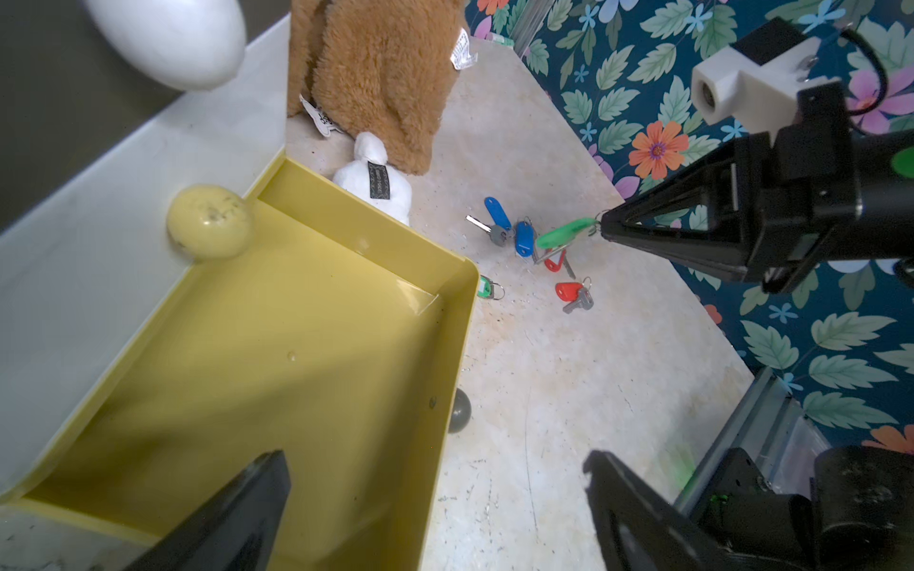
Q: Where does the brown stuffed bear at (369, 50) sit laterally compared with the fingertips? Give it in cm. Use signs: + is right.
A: -6.1
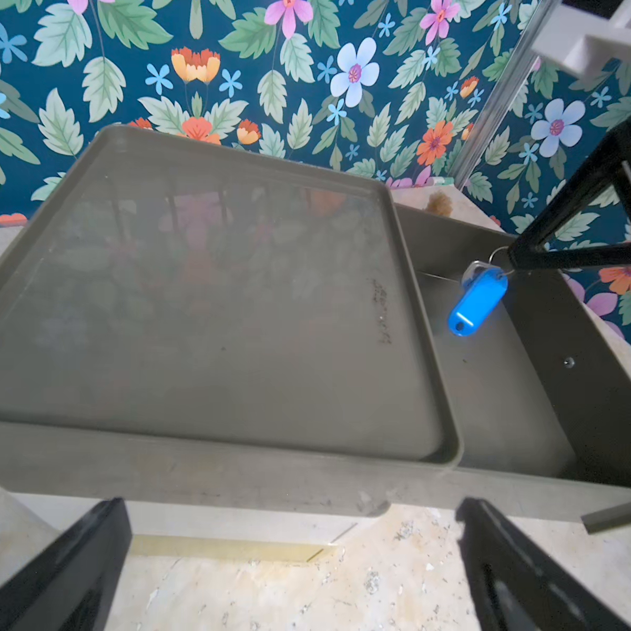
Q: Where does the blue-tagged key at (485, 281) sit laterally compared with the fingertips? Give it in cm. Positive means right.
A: 12.7
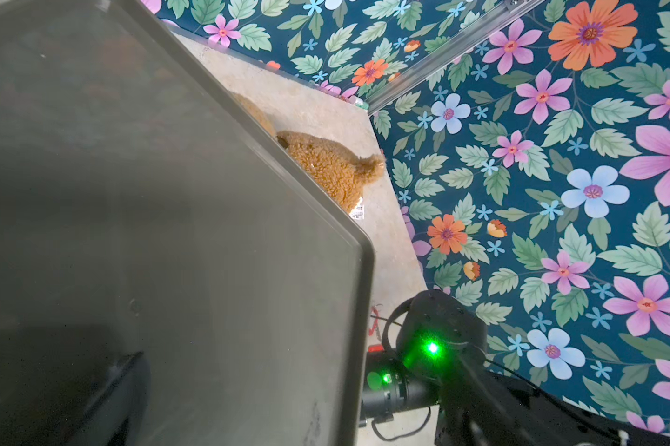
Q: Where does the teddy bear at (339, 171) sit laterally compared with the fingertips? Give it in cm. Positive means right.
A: 4.9
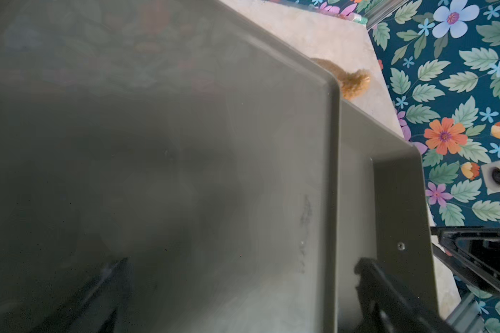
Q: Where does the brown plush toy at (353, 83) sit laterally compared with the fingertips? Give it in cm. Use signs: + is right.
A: 13.5
